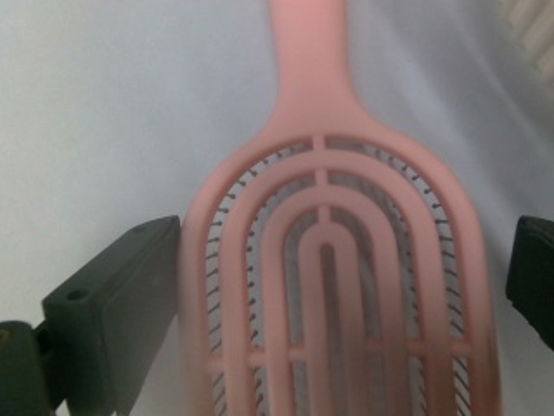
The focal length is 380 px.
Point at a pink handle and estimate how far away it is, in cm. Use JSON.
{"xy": [310, 28], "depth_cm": 8.9}
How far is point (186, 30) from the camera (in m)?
0.137
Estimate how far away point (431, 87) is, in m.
0.120
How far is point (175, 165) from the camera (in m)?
0.136
